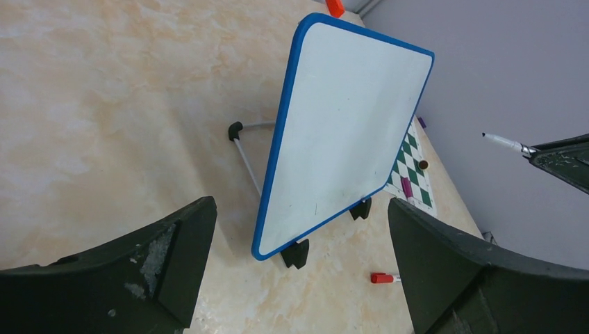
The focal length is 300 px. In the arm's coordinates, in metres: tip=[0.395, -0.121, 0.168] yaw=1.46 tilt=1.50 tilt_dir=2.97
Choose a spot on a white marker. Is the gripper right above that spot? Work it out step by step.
White marker: pixel (514, 145)
Spot straight below the gripper: (183, 271)
Error right in the picture ≈ 0.232 m
Error up in the picture ≈ 0.120 m
Picture right, in the arm's axes = (cos(yaw), sin(yaw)) = (cos(1.46), sin(1.46)) = (0.111, 0.994)
Picture up, in the arm's axes = (-sin(yaw), cos(yaw)) = (-0.994, 0.111)
Move = error right · picture right + error up · picture up = 0.232 · (0.111, 0.994) + 0.120 · (-0.994, 0.111) = (-0.094, 0.244) m
Goal = tip + move = (0.395, -0.121) + (-0.094, 0.244) = (0.301, 0.123) m
Distance to move = √((-0.094)² + 0.244²) = 0.261 m
Lined up (within 0.02 m)? 0.261 ≥ 0.02, so no
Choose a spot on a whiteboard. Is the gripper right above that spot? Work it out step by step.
Whiteboard: pixel (358, 72)
Spot straight below the gripper: (183, 271)
Error right in the picture ≈ 0.064 m
Error up in the picture ≈ 0.152 m
Picture right, in the arm's axes = (cos(yaw), sin(yaw)) = (cos(1.46), sin(1.46)) = (0.111, 0.994)
Picture up, in the arm's axes = (-sin(yaw), cos(yaw)) = (-0.994, 0.111)
Move = error right · picture right + error up · picture up = 0.064 · (0.111, 0.994) + 0.152 · (-0.994, 0.111) = (-0.144, 0.080) m
Goal = tip + move = (0.395, -0.121) + (-0.144, 0.080) = (0.251, -0.041) m
Distance to move = √((-0.144)² + 0.080²) = 0.165 m
Lined up (within 0.02 m)? 0.165 ≥ 0.02, so no
